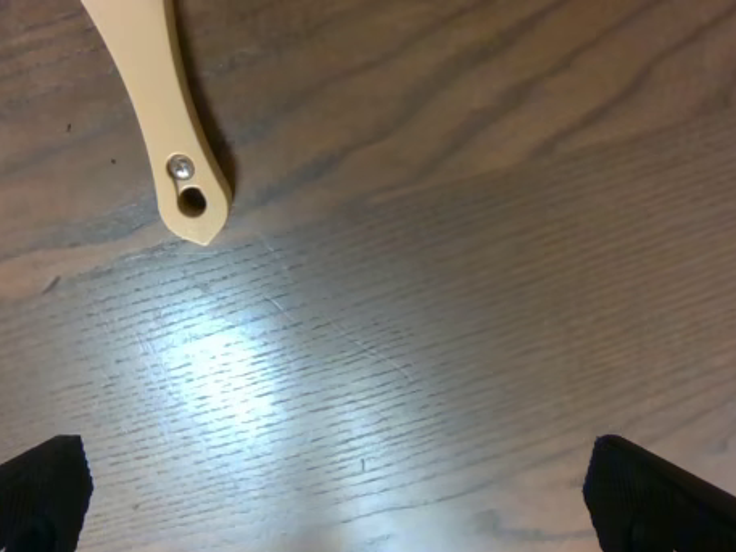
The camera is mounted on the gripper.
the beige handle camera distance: 16.2 cm
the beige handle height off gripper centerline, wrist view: up 7.9 cm
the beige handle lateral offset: left 6.2 cm
